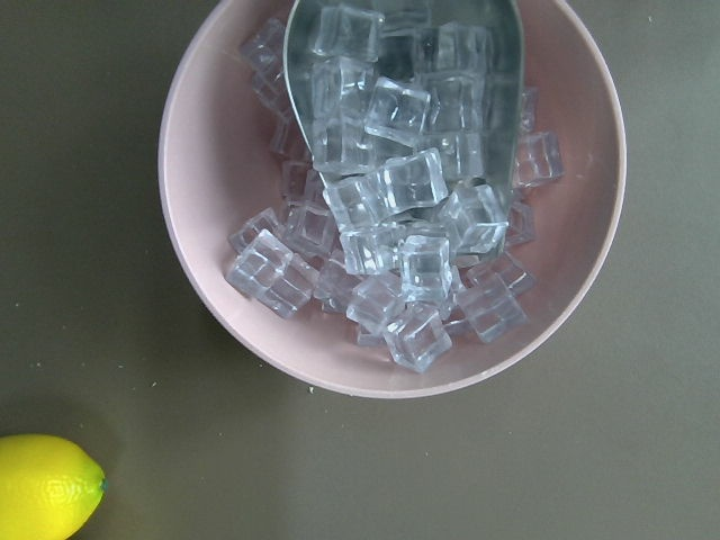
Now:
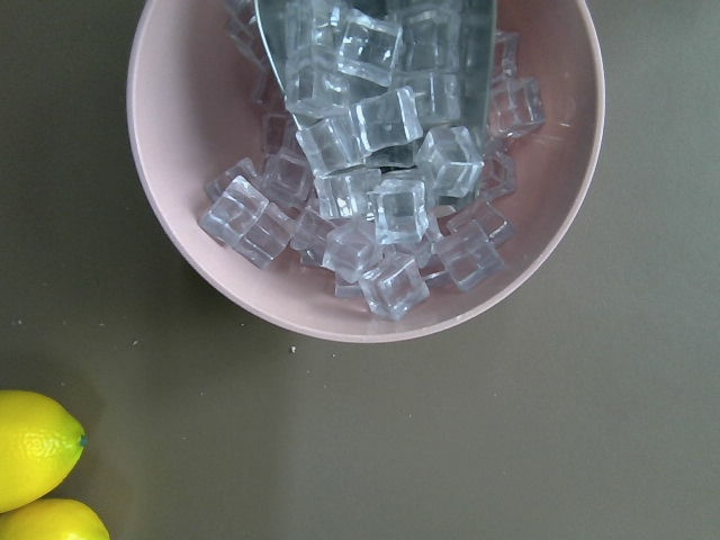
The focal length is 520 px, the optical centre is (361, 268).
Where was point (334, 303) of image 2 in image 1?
[356, 352]
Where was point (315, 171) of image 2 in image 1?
[341, 227]
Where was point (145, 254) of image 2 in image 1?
[164, 297]
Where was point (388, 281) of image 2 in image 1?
[413, 335]
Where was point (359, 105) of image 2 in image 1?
[387, 168]
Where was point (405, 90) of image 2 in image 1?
[431, 154]
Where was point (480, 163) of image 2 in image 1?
[505, 223]
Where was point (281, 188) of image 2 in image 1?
[307, 241]
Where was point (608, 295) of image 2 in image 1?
[621, 334]
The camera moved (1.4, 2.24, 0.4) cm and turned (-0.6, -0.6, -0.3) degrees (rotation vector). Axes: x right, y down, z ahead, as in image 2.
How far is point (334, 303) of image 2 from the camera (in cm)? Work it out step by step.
Same point in image 1: (356, 352)
Lens distortion: small
Corrected for the turn = (356, 352) rotated by (0.6, 0.6, 0.3) degrees = (361, 346)
Disparity in y = 346 − 303 = 43 px
Pixels from centre = 346 − 268 = 78 px
Depth = (focal length × move down − pixels from centre × move ahead) / disparity = (520 × 2.24 − 78 × 0.4) / 43 = (1164.8 − 31.2) / 43 = 1133.6 / 43 = 26.4 cm
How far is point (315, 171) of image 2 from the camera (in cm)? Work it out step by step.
Same point in image 1: (341, 227)
Lens distortion: small
Corrected for the turn = (341, 227) rotated by (0.6, 0.6, 0.3) degrees = (347, 221)
Disparity in y = 221 − 171 = 50 px
Pixels from centre = 221 − 268 = -47 px
Depth = (focal length × move down − pixels from centre × move ahead) / disparity = (520 × 2.24 − (-47) × 0.4) / 50 = (1164.8 − (-18.8)) / 50 = 1183.6 / 50 = 23.7 cm
